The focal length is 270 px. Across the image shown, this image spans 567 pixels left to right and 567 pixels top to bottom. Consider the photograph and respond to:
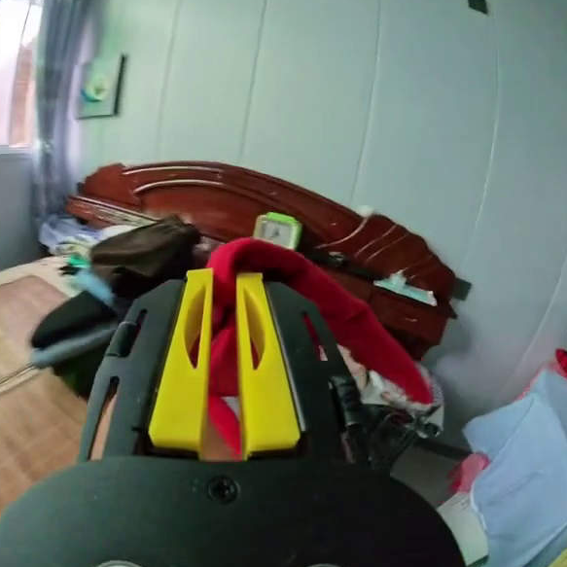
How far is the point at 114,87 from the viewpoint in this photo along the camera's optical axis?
3.744 ft

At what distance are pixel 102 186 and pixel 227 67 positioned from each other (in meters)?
0.925

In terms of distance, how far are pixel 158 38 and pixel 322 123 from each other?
3.482 feet

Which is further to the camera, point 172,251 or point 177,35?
point 177,35

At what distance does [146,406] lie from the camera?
6.2 centimetres

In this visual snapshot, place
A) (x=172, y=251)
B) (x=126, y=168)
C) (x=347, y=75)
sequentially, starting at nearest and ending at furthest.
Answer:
(x=172, y=251)
(x=347, y=75)
(x=126, y=168)

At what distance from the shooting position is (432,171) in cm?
101.4

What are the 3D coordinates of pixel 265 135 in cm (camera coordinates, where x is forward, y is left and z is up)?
(108.7, 5.4, 63.3)

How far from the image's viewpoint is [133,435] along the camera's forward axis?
55 millimetres

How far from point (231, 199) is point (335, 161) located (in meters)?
0.453

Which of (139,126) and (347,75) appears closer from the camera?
(347,75)

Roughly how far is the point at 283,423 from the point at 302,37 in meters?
1.409

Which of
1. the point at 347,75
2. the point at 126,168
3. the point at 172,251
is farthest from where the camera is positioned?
the point at 126,168

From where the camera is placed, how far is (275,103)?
1.040m

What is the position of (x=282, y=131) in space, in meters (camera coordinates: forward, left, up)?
(1.070, -0.018, 0.639)

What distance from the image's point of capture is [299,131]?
3.470 ft

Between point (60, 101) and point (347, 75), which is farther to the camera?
point (60, 101)

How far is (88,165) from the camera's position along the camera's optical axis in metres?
1.359

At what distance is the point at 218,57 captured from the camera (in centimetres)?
101.6

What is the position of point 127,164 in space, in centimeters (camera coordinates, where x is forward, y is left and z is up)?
(127.8, 84.4, 67.1)

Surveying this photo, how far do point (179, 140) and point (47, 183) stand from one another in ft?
3.466

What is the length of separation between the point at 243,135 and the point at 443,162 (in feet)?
2.833

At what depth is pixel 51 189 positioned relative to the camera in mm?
1327
